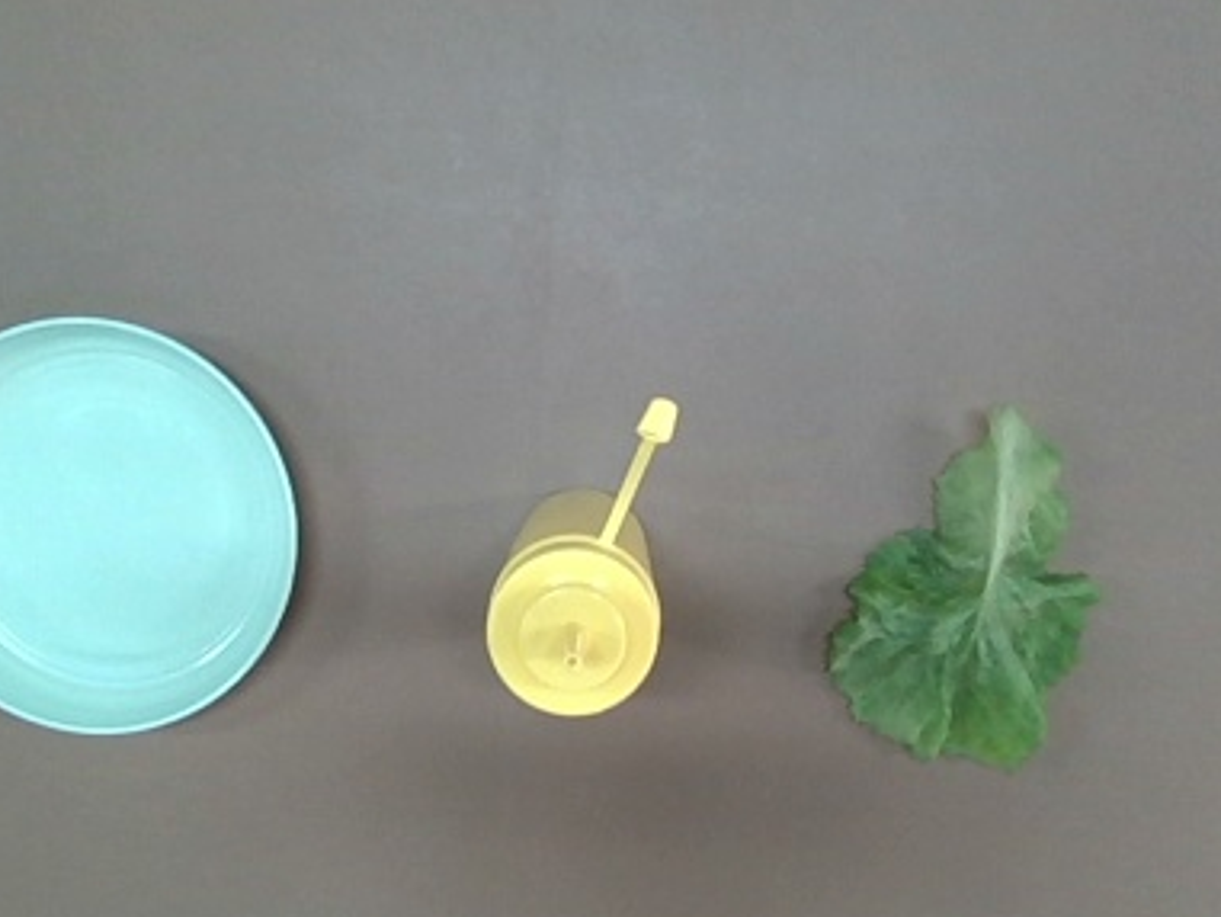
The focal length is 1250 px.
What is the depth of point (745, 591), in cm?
60.3
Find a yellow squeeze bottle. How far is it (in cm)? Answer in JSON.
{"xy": [575, 594], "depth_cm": 43.1}
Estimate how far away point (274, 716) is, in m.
0.619
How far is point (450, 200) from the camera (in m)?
0.578
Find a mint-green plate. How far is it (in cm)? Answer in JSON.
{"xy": [91, 530], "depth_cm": 60.0}
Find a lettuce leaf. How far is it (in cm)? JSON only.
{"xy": [959, 633], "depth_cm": 58.3}
